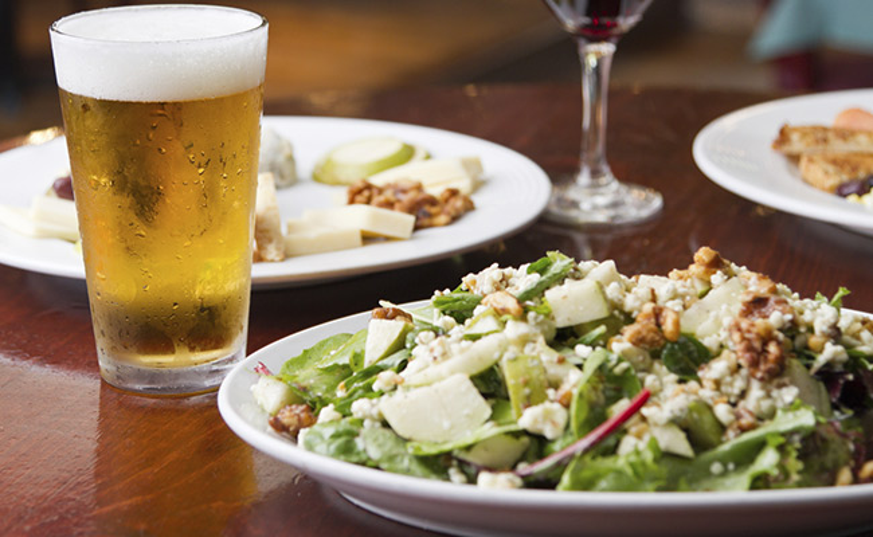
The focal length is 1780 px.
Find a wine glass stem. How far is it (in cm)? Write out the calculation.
Position in the image: (594, 113)
Opposite edges: (594, 187), (595, 43)
Span in pixels = √((595 − 594)² + (187 − 43)²) = 144 px
Actual span ≈ 8.4 cm
Distance = focal length × actual span / span in pixels = 1780 × 8.4 / 144 = 103.8 cm
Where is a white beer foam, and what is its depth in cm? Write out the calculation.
Position in the image: (159, 51)
Opposite edges: (54, 54), (266, 51)
Span in pixels = √((266 − 54)² + (54 − 51)²) = 212 px
Actual span ≈ 8.7 cm
Distance = focal length × actual span / span in pixels = 1780 × 8.7 / 212 = 73.0 cm
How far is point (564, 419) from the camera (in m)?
0.64
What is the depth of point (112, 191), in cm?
73.2
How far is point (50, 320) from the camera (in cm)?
85.0
